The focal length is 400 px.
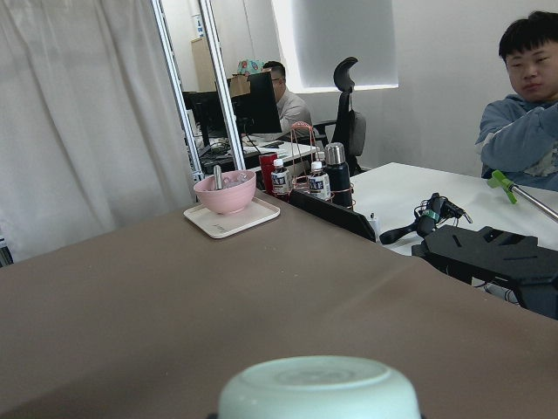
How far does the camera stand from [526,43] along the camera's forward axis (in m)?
1.296

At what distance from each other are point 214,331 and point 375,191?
3.070ft

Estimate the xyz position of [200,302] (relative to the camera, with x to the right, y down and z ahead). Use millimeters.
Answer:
(-160, 188, 806)

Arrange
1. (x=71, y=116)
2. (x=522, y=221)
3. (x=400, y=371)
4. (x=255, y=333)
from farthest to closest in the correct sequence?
(x=71, y=116) > (x=522, y=221) > (x=255, y=333) > (x=400, y=371)

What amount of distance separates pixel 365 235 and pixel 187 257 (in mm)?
446

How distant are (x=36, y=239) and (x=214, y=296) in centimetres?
130.2

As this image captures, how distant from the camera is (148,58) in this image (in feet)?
5.875

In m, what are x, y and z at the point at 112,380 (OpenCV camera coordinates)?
(-0.265, 0.272, 0.637)

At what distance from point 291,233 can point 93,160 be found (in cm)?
116.2

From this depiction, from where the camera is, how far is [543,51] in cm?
126.8

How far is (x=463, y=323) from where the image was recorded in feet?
1.996

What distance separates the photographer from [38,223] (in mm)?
1729

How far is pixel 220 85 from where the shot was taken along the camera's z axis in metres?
1.376

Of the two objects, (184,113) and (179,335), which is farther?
(184,113)

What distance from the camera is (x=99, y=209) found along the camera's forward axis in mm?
1817

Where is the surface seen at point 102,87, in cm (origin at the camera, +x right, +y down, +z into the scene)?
(-76.4, -51.8, 173.2)

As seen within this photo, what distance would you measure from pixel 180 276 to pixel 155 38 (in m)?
1.289

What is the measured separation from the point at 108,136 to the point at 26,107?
1.057 feet

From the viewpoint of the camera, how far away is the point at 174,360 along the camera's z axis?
25.69 inches

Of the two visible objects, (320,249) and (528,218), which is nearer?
(320,249)

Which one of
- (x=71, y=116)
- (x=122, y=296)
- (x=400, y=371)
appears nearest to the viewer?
(x=400, y=371)

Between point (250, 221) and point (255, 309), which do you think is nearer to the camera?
point (255, 309)

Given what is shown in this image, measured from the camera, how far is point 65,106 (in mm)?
1671
